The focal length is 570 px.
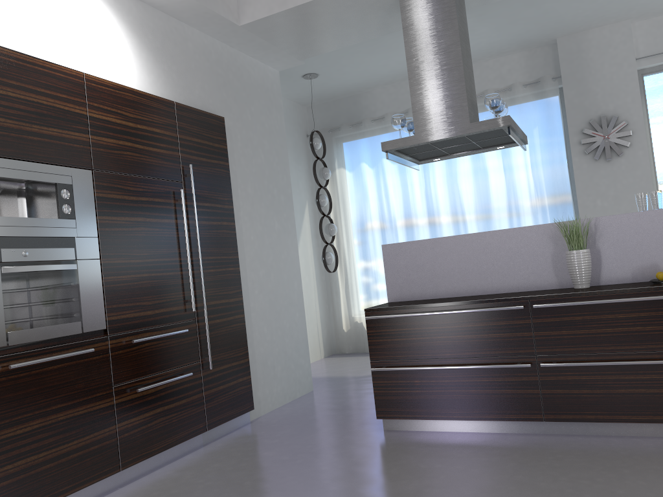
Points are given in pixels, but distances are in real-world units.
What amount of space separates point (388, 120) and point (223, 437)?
4.71 metres

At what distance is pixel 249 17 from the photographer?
15.1 feet

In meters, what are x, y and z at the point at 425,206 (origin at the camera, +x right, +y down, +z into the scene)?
(1.19, -0.53, 7.27)

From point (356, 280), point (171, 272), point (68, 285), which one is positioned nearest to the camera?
point (68, 285)

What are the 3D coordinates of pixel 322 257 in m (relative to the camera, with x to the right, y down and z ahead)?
(-0.10, 0.10, 6.65)

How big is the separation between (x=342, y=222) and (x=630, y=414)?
5.00 m

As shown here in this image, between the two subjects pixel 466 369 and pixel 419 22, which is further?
pixel 419 22

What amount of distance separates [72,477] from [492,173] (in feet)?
18.2

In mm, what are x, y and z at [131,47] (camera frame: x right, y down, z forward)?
(-1378, -1383, 3950)

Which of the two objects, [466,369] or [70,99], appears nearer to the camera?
[70,99]

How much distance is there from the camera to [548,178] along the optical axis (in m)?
6.67

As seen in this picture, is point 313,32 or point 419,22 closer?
point 419,22

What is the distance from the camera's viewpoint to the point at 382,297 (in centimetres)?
759

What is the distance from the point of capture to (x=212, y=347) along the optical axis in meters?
4.25

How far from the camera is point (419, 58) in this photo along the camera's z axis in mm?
4348

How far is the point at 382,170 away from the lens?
7.58 m

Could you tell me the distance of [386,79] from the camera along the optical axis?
7.33m

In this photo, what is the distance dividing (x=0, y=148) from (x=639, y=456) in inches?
144

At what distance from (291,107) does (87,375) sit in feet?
17.3

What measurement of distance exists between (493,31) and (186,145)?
3.71m

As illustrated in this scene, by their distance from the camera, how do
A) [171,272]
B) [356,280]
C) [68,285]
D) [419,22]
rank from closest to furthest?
[68,285], [171,272], [419,22], [356,280]

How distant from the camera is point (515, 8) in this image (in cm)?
561

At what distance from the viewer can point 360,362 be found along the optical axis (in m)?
7.05
